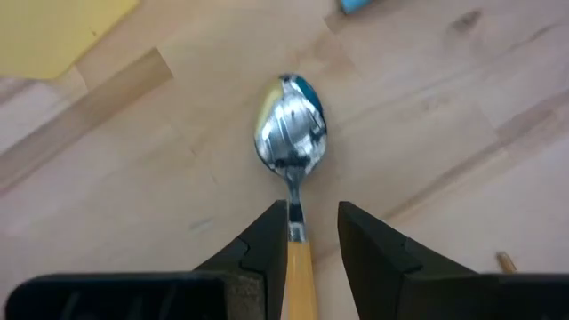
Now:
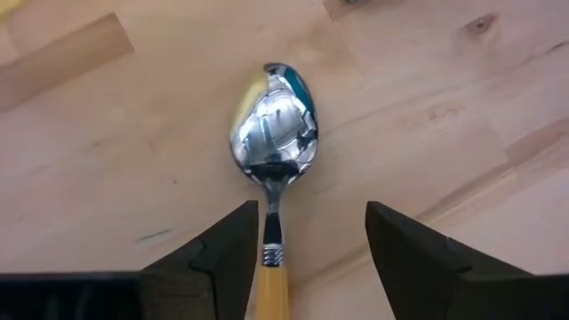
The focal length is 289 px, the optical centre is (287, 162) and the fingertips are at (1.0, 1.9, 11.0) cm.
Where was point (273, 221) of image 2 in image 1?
[295, 207]
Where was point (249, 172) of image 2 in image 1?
[273, 168]
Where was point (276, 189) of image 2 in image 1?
[296, 180]
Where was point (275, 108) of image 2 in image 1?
[289, 110]
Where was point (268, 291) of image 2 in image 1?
[296, 262]
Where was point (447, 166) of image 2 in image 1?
[442, 149]
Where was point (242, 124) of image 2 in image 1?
[263, 127]
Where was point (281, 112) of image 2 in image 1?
[295, 113]
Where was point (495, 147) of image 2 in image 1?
[485, 129]
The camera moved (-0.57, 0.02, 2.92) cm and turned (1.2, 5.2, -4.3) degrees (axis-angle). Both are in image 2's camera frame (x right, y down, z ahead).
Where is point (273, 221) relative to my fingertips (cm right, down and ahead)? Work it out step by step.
In image 1: (295, 207)
Lens distortion: small
Corrected for the turn = (295, 207) rotated by (-1.2, -5.2, 4.3) degrees = (265, 213)
Parallax in x = 265 - 273 = -8 px, too small to triangulate
Estimated depth ~ 13.0 cm
Right of the camera = (x - centre x) * depth / focal length = (273 - 287) * 13.0 / 289 = -0.6 cm
Down from the camera = (y - centre y) * depth / focal length = (221 - 162) * 13.0 / 289 = 2.7 cm
From the fingertips = (right, down, depth) - fingertips = (-0.6, 2.7, 13.0) - (1.0, 1.9, 11.0) = (-1.6, 0.8, 2.0) cm
Is that point where the fingertips would close? no
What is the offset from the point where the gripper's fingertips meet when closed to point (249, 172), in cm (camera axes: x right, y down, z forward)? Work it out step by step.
In image 1: (273, 168)
Lens distortion: small
Corrected for the turn = (273, 168) rotated by (-1.2, -5.2, 4.3) degrees = (246, 172)
Parallax in x = 246 - 249 = -3 px, too small to triangulate
Estimated depth ~ 12.9 cm
Right of the camera = (x - centre x) * depth / focal length = (249 - 287) * 12.9 / 289 = -1.7 cm
Down from the camera = (y - centre y) * depth / focal length = (172 - 162) * 12.9 / 289 = 0.4 cm
From the fingertips = (right, down, depth) - fingertips = (-1.7, 0.4, 12.9) - (1.0, 1.9, 11.0) = (-2.7, -1.5, 1.9) cm
Is that point where the fingertips would close? no
